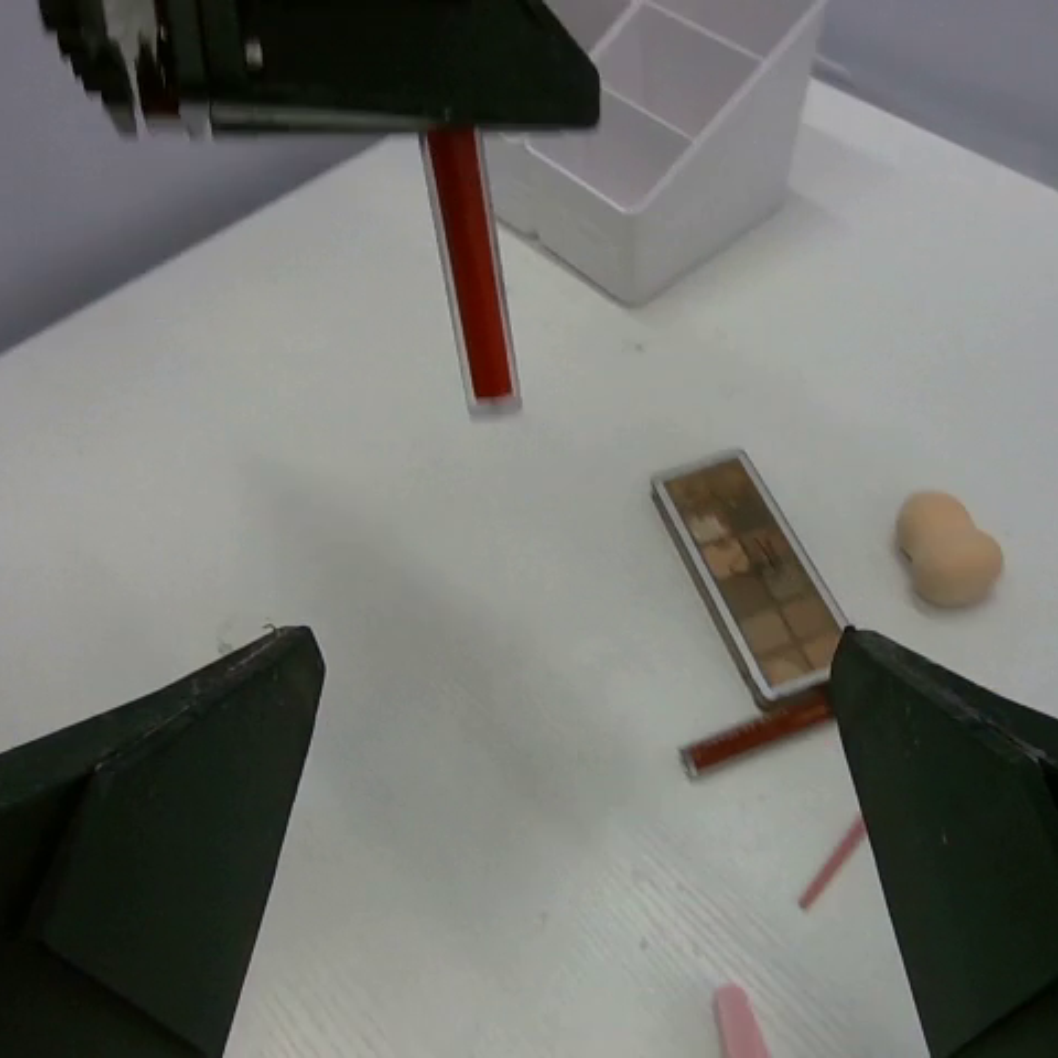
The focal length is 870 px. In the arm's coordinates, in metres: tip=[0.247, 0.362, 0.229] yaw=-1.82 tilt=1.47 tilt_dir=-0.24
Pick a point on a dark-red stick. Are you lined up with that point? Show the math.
Dark-red stick: pixel (759, 739)
Spot straight below the gripper: (618, 917)
Offset right in the image ≈ 0.061 m
Offset up in the image ≈ 0.068 m
Image right, in the arm's axes = (cos(yaw), sin(yaw)) = (cos(-1.82), sin(-1.82)) = (-0.247, -0.969)
Image up, in the arm's axes = (-sin(yaw), cos(yaw)) = (0.969, -0.247)
Move = offset right × image right + offset up × image up = 0.061 × (-0.247, -0.969) + 0.068 × (0.969, -0.247) = (0.051, -0.076) m
Goal = tip + move = (0.247, 0.362) + (0.051, -0.076) = (0.298, 0.286) m
Distance to move = √(0.051² + (-0.076)²) = 0.092 m
Lined up (within 0.02 m)? 0.092 ≥ 0.02, so no
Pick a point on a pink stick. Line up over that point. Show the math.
Pink stick: pixel (834, 862)
Spot straight below the gripper: (618, 917)
Offset right in the image ≈ 0.085 m
Offset up in the image ≈ 0.020 m
Image right, in the arm's axes = (cos(yaw), sin(yaw)) = (cos(-1.82), sin(-1.82)) = (-0.247, -0.969)
Image up, in the arm's axes = (-sin(yaw), cos(yaw)) = (0.969, -0.247)
Move = offset right × image right + offset up × image up = 0.085 × (-0.247, -0.969) + 0.020 × (0.969, -0.247) = (-0.002, -0.087) m
Goal = tip + move = (0.247, 0.362) + (-0.002, -0.087) = (0.245, 0.275) m
Distance to move = √((-0.002)² + (-0.087)²) = 0.087 m
Lined up before moving (within 0.02 m)? 0.087 ≥ 0.02, so no
